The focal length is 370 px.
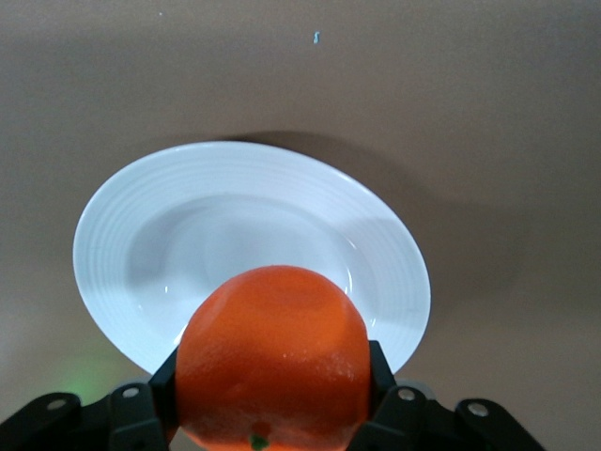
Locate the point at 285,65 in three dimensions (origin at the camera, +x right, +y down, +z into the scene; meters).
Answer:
(-0.009, -0.080, 0.176)

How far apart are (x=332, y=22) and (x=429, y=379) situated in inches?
10.49

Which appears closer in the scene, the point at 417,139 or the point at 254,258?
the point at 417,139

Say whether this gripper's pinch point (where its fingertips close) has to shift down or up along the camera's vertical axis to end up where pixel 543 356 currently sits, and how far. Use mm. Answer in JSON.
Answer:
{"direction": "down", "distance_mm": 32}

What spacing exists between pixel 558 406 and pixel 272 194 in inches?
11.72

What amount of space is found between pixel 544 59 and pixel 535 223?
0.295 feet

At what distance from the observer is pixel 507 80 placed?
170 millimetres

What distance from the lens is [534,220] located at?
20.8cm

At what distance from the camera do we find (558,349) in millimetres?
261

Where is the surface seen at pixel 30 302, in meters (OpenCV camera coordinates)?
(-0.220, 0.059, 0.291)

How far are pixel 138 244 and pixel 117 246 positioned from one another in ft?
0.04

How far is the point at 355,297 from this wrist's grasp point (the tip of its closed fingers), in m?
0.09

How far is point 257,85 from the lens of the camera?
7.22 inches

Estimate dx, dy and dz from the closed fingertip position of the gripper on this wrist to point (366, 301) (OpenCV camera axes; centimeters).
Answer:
(5.1, -1.6, 6.9)

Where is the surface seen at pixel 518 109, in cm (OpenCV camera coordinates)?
(10.5, -5.9, 17.7)

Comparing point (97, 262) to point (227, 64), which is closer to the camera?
point (227, 64)

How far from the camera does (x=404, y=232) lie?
190mm

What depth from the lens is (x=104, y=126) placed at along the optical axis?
0.20 m

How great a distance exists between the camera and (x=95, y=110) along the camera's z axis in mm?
199

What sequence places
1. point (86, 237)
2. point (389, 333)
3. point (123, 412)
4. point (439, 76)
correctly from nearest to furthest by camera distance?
point (123, 412), point (439, 76), point (86, 237), point (389, 333)

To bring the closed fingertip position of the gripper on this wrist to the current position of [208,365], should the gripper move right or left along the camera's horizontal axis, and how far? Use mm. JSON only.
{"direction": "left", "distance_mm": 19}

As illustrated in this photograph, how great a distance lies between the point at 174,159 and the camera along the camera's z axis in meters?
0.18

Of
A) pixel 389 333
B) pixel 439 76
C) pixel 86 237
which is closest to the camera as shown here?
pixel 439 76

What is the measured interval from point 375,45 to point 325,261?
0.404 feet

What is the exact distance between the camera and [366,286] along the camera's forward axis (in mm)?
226

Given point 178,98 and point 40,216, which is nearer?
point 178,98

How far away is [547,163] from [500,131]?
33 mm
